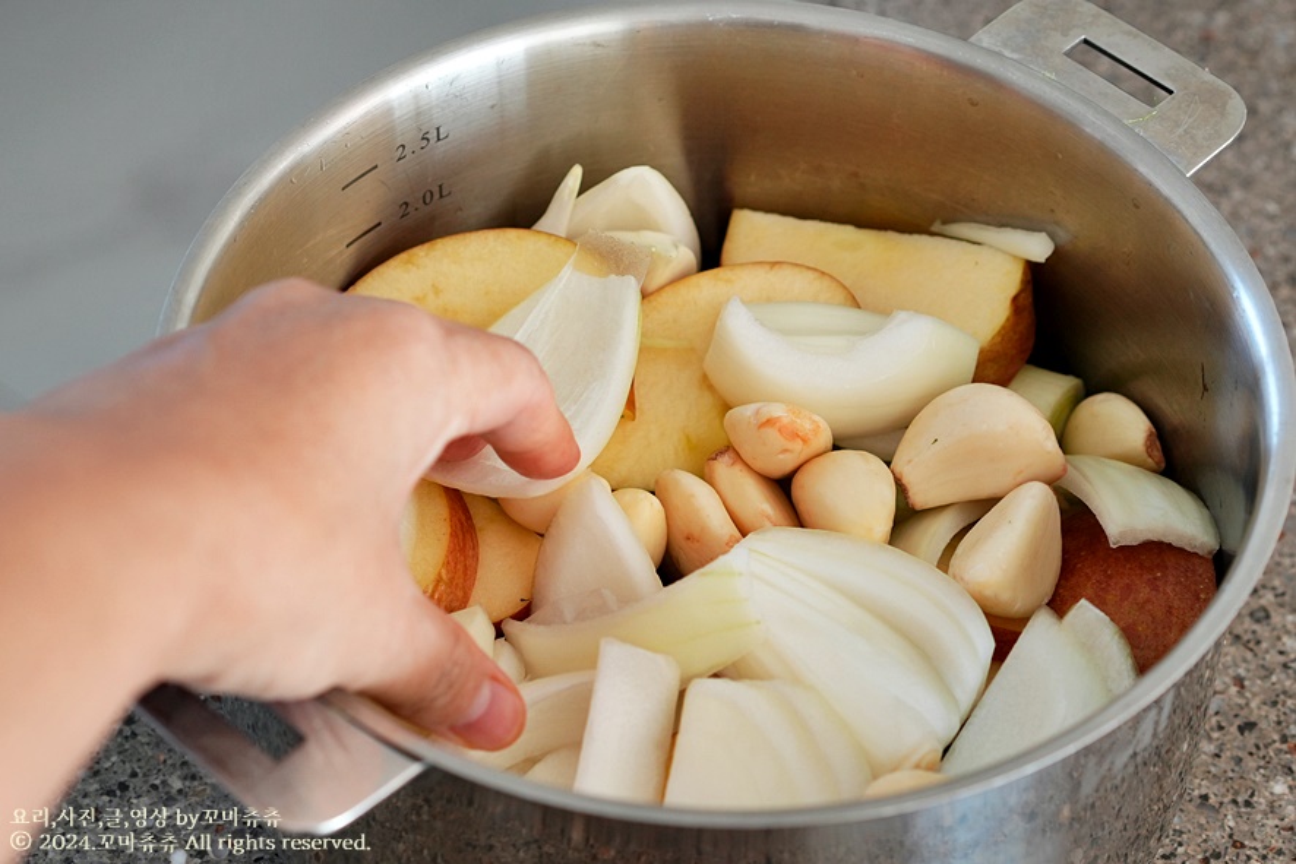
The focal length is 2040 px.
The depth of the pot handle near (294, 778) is 0.324 metres.
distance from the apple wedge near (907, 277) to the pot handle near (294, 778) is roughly 0.215 metres
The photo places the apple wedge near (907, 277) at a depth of 0.479 metres.
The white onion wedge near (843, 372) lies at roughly 0.436 metres from the camera.
